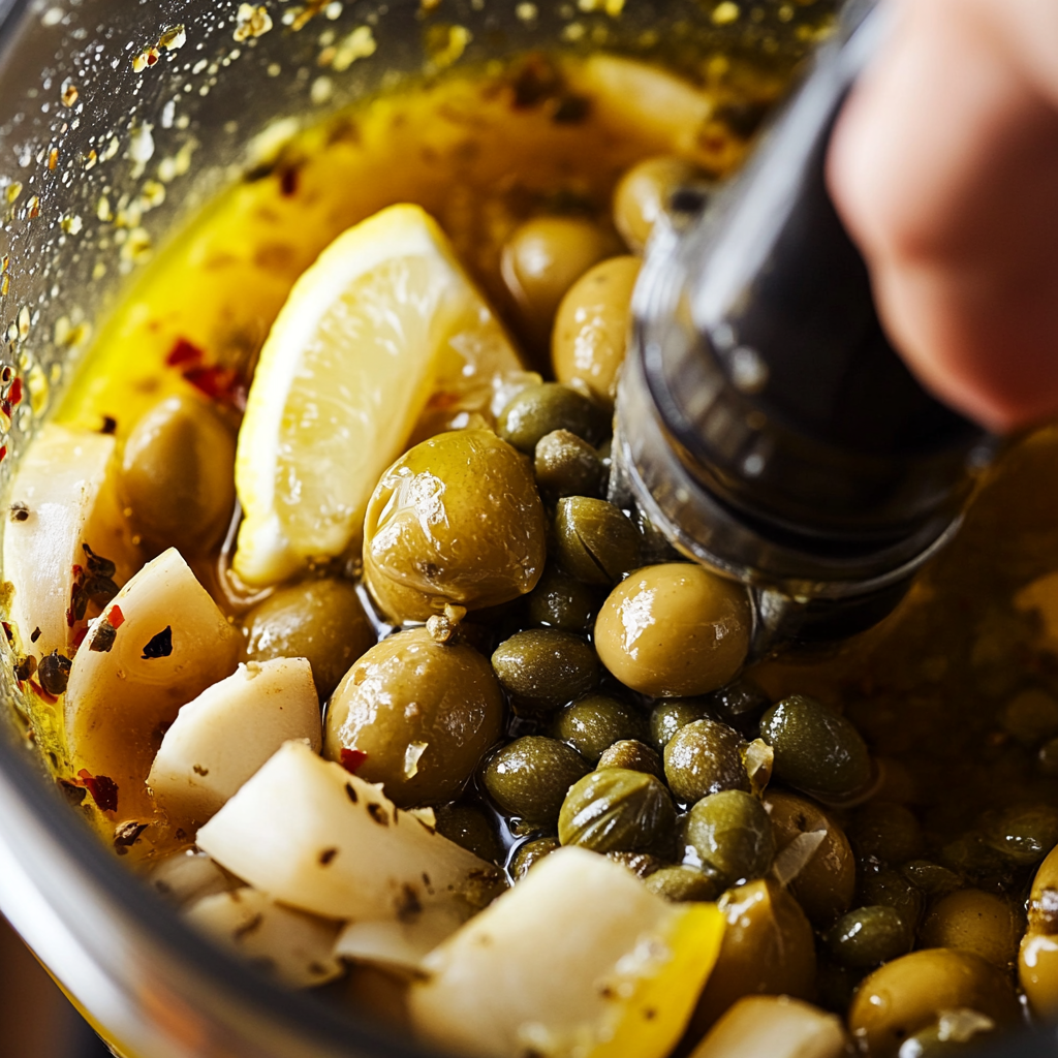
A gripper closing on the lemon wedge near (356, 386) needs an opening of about 2.9 centimetres.
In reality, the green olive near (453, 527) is 2.0 centimetres wide.
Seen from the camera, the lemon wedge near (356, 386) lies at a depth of 21.7 centimetres.
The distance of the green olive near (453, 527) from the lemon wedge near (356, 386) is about 3.2 centimetres.
